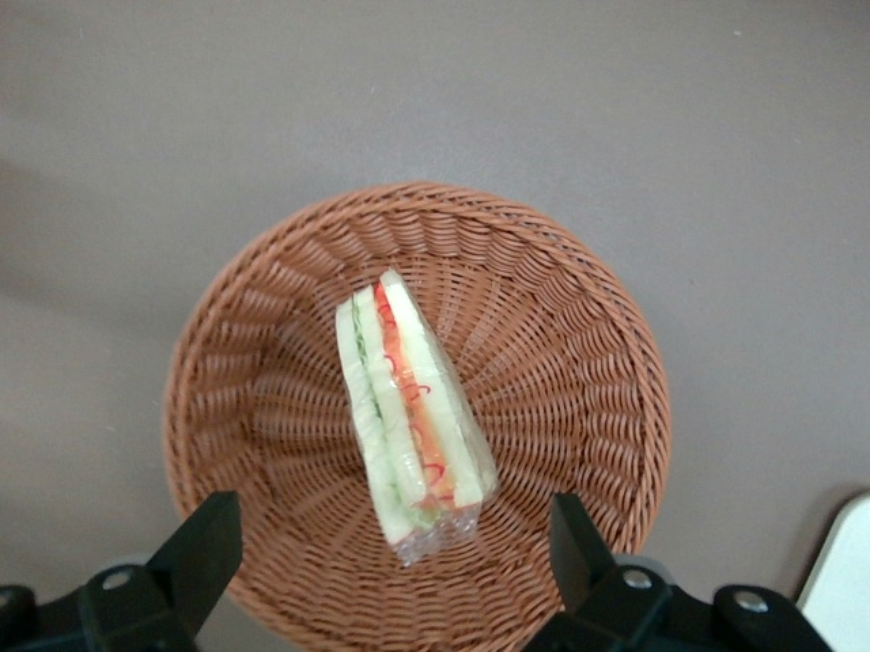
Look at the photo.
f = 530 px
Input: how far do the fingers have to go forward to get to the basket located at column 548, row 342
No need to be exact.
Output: 18 centimeters.
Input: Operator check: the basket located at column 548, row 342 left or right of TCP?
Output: Right.
